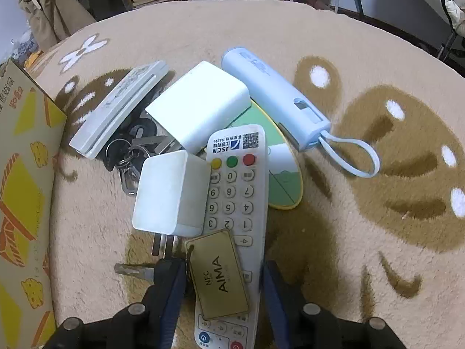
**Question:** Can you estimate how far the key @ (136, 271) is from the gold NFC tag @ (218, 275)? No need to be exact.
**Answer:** Roughly 0.06 m.

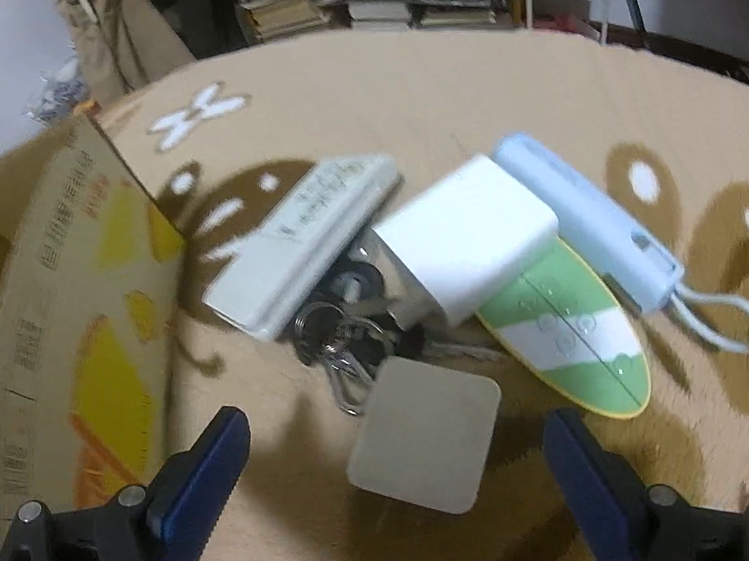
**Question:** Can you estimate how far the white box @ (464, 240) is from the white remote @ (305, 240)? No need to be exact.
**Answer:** Roughly 0.07 m.

